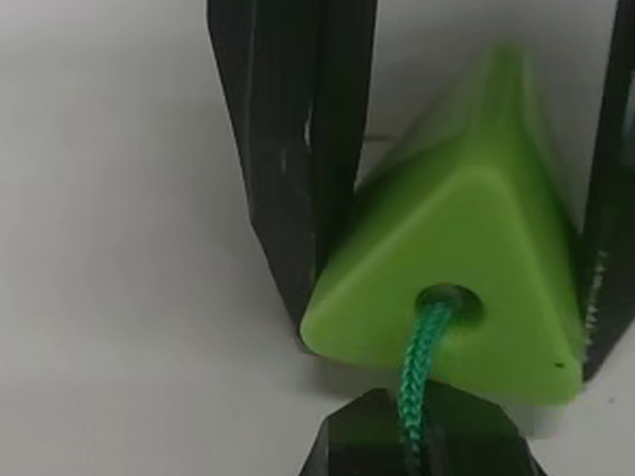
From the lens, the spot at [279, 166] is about 9.2 centimeters away.
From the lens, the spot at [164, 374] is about 10.7 centimeters away.
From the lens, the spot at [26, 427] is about 10.5 centimeters away.
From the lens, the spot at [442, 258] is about 8.4 centimeters away.
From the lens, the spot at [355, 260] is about 9.1 centimeters away.
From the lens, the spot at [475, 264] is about 8.4 centimeters away.
